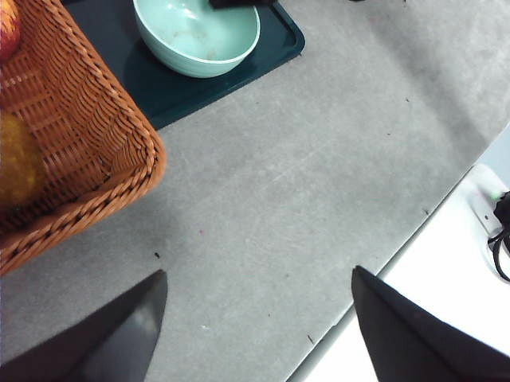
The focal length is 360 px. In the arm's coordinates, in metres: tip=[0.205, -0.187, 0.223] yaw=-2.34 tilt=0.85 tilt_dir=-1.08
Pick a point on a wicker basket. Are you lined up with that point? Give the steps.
Wicker basket: pixel (88, 134)
Going straight down, the gripper lands at: (182, 328)
Error right in the image ≈ -0.095 m
Error up in the image ≈ 0.149 m
Image right, in the arm's axes = (cos(yaw), sin(yaw)) = (cos(-2.34), sin(-2.34)) = (-0.696, -0.718)
Image up, in the arm's axes = (-sin(yaw), cos(yaw)) = (0.718, -0.696)
Move = error right × image right + error up × image up = -0.095 × (-0.696, -0.718) + 0.149 × (0.718, -0.696) = (0.173, -0.035) m
Goal = tip + move = (0.205, -0.187) + (0.173, -0.035) = (0.378, -0.222) m
Length of the move = √(0.173² + (-0.035)²) = 0.177 m
Lined up (within 0.02 m)? 0.177 ≥ 0.02, so no
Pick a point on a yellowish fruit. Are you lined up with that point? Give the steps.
Yellowish fruit: pixel (14, 163)
Going straight down, the gripper lands at: (182, 328)
Error right in the image ≈ -0.127 m
Error up in the image ≈ 0.095 m
Image right, in the arm's axes = (cos(yaw), sin(yaw)) = (cos(-2.34), sin(-2.34)) = (-0.696, -0.718)
Image up, in the arm's axes = (-sin(yaw), cos(yaw)) = (0.718, -0.696)
Move = error right × image right + error up × image up = -0.127 × (-0.696, -0.718) + 0.095 × (0.718, -0.696) = (0.157, 0.025) m
Goal = tip + move = (0.205, -0.187) + (0.157, 0.025) = (0.362, -0.162) m
Length of the move = √(0.157² + 0.025²) = 0.159 m
Lined up (within 0.02 m)? 0.159 ≥ 0.02, so no
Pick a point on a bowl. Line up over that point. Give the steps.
Bowl: pixel (195, 40)
Going straight down, the gripper lands at: (182, 328)
Error right in the image ≈ -0.014 m, after correcting for the viewing angle (in raw pixels, the point is right of the landing spot)
Error up in the image ≈ 0.290 m
Image right, in the arm's axes = (cos(yaw), sin(yaw)) = (cos(-2.34), sin(-2.34)) = (-0.696, -0.718)
Image up, in the arm's axes = (-sin(yaw), cos(yaw)) = (0.718, -0.696)
Move = error right × image right + error up × image up = -0.014 × (-0.696, -0.718) + 0.290 × (0.718, -0.696) = (0.218, -0.192) m
Goal = tip + move = (0.205, -0.187) + (0.218, -0.192) = (0.423, -0.379) m
Length of the move = √(0.218² + (-0.192)²) = 0.290 m
Already lined up (within 0.02 m)? 0.290 ≥ 0.02, so no
